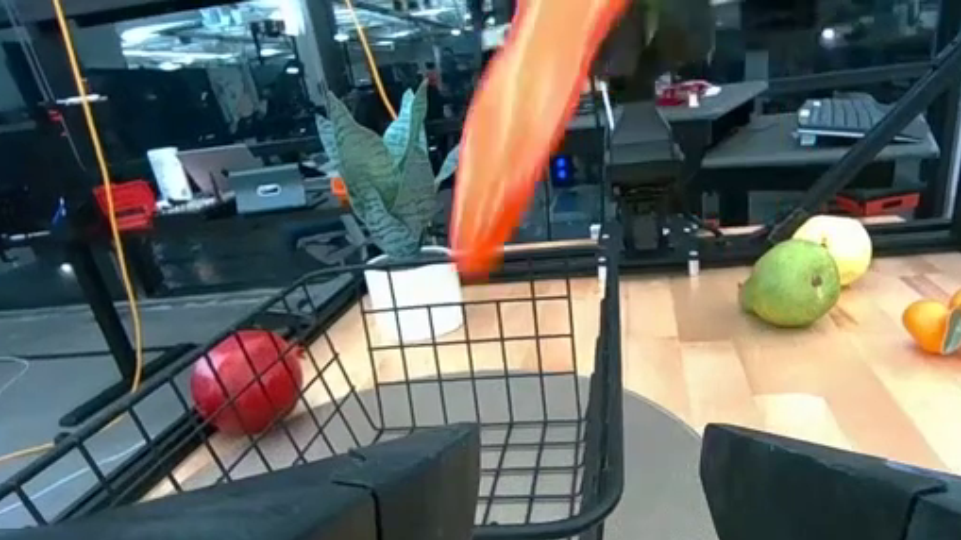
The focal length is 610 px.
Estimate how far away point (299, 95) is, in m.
2.99
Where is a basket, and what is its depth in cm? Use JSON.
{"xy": [520, 374], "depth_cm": 51.2}
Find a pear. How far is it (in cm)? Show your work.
Pixel: (792, 286)
Edges: (772, 323), (816, 246)
Apparent size = √((816 - 772)² + (323 - 246)²) = 89 px
Physical size ≈ 7.8 cm
Depth = focal length · physical size / apparent size = 610 · 7.8 / 89 = 53.5 cm
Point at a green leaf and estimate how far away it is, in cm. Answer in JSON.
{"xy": [956, 329], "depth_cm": 46.3}
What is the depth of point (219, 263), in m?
3.17
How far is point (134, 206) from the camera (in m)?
2.31
